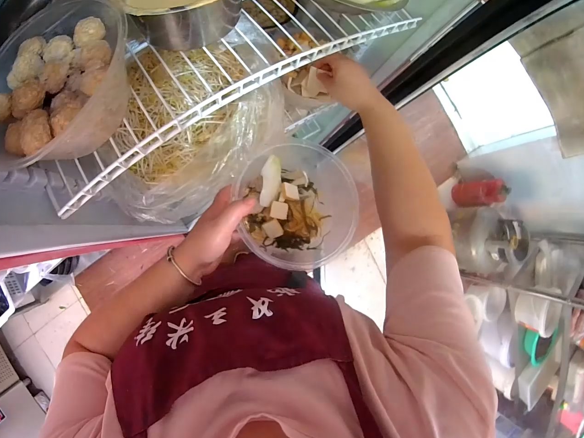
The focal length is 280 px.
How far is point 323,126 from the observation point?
32.54 inches

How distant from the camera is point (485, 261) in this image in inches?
44.30

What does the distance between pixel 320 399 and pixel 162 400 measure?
0.123m

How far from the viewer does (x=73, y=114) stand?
14.6cm

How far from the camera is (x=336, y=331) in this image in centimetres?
24.7

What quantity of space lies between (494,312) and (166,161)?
6.480 ft

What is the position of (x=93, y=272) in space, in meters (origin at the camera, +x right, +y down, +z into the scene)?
(-1.035, 0.258, 1.194)

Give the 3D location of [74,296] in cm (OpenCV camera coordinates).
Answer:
(-122.9, 41.2, 120.7)

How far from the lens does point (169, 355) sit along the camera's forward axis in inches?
7.96

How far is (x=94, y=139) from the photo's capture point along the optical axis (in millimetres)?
192

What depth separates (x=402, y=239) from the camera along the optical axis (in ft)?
1.076

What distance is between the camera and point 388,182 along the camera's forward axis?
356mm

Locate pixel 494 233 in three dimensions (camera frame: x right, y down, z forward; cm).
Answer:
(95.8, 3.5, 108.0)

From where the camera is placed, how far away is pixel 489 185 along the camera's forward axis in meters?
1.506
